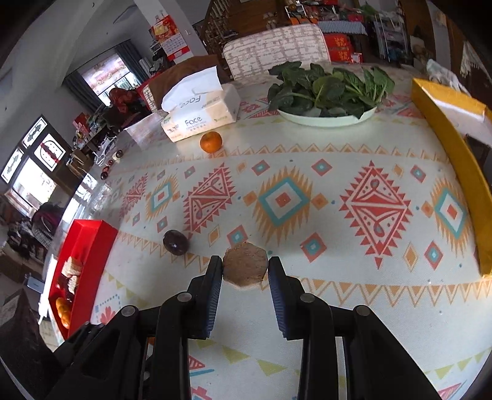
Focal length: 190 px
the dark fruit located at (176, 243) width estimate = 0.03 m
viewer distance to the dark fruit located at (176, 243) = 0.18 m
